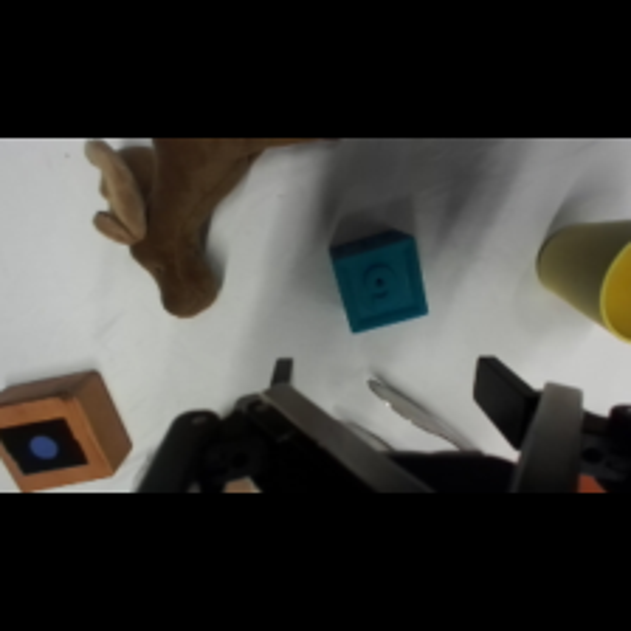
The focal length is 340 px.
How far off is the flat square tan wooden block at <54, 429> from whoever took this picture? Roughly 28.0 cm
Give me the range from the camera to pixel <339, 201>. Roughly 26.3 cm
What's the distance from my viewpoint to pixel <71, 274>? Roughly 27.8 cm
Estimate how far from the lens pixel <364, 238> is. Roughly 26.9 cm
